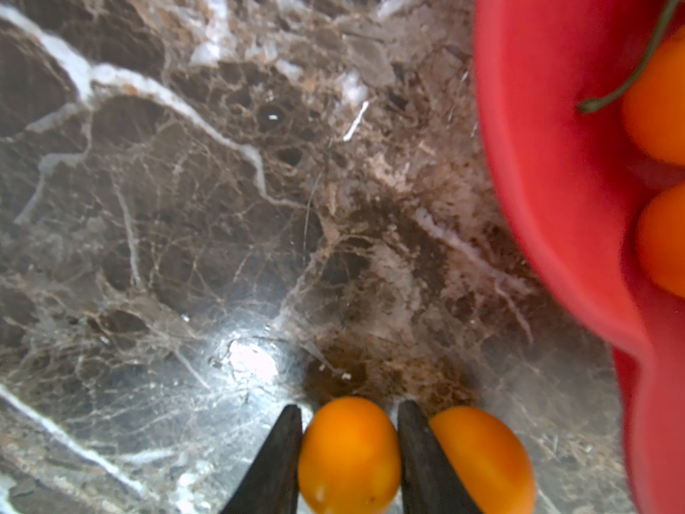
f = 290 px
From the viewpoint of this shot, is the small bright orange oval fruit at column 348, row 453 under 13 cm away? Yes
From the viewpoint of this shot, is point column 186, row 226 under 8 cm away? No
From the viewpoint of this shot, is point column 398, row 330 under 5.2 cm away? No
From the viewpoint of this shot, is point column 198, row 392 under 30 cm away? Yes
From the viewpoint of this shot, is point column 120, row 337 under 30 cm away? Yes
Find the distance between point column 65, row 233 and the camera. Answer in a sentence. The depth of point column 65, row 233 is 9.6 cm.
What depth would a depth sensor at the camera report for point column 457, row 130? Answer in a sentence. Seen from the camera, point column 457, row 130 lies at a depth of 8.8 cm.
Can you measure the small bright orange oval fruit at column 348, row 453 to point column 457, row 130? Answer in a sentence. The small bright orange oval fruit at column 348, row 453 and point column 457, row 130 are 9.3 cm apart.
